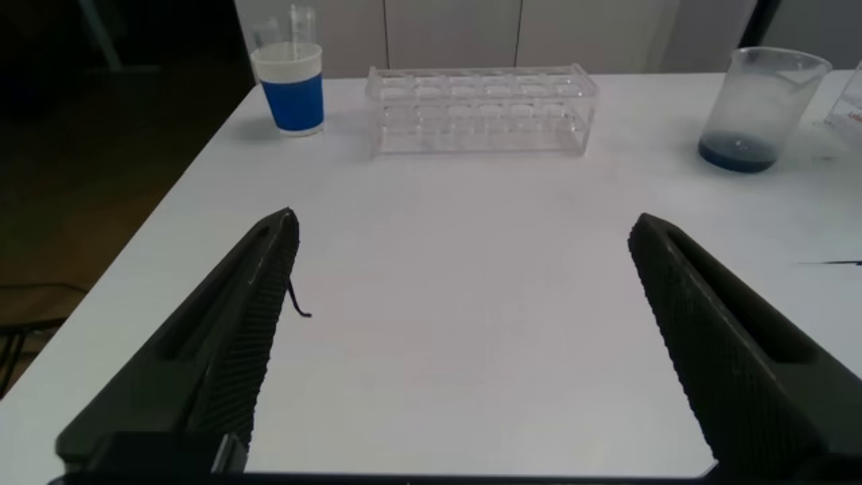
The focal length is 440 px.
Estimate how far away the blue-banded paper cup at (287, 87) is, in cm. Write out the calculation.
True size ~ 10.3 cm
Edge pixels: (286, 42), (290, 135)
Size in pixels = sqrt((290 - 286)**2 + (135 - 42)**2) = 93 px
Depth = focal length * true size / size in pixels = 440 * 10.3 / 93 = 48.7 cm
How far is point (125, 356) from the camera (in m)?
0.294
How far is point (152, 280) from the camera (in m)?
0.345
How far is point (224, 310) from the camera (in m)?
0.083
